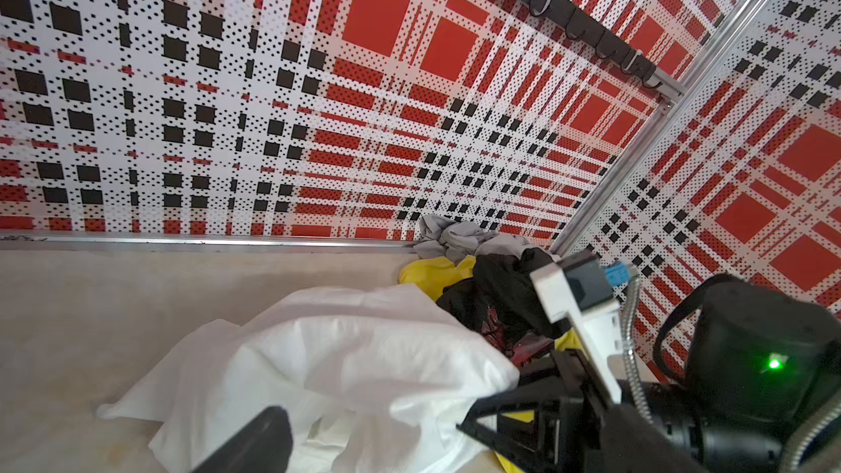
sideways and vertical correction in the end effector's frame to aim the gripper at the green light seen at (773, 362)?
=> Move 17.3 cm to the right and 5.0 cm down.
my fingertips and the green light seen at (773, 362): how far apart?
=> I'd put it at 19.2 cm.
